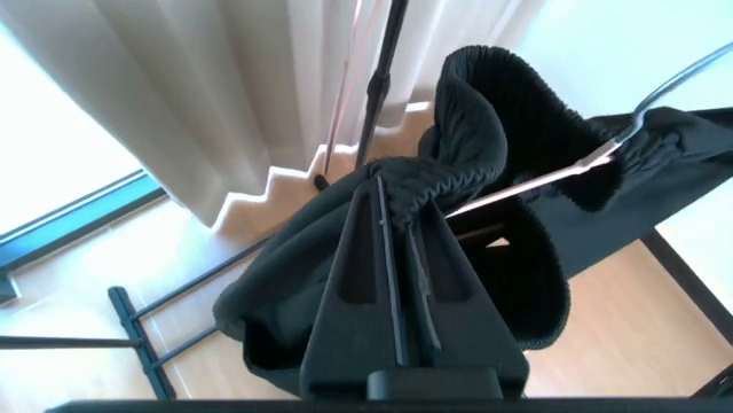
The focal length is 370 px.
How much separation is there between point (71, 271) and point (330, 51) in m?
1.104

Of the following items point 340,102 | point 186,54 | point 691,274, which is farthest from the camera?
point 691,274

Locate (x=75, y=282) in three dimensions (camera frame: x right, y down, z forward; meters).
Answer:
(-0.938, 0.252, 1.224)

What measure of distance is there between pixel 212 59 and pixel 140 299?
0.877 metres

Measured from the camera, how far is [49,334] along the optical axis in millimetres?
1161

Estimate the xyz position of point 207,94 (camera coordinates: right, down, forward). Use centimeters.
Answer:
(-31.1, -22.5, 76.0)

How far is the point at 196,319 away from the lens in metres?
1.224

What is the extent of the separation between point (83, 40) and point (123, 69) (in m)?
0.092

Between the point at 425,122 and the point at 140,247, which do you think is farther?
the point at 425,122

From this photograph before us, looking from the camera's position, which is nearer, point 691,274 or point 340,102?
point 340,102

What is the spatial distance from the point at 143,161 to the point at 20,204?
2.154 feet

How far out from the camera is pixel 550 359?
1.291 m

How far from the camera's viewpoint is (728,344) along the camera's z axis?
137.3 centimetres

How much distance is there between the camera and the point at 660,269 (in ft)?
4.788

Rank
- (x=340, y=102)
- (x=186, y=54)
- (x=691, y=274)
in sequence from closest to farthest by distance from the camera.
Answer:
(x=186, y=54) → (x=340, y=102) → (x=691, y=274)

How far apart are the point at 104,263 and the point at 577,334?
1.659 meters

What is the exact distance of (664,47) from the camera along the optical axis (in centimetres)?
111.5

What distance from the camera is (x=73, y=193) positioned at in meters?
1.223

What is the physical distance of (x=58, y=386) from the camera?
112.4 centimetres

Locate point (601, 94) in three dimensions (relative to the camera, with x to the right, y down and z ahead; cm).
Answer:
(87.0, -40.3, 134.7)

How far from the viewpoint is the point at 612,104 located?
1.334 m

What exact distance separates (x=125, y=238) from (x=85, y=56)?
871 mm

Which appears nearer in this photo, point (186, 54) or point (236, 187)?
point (186, 54)
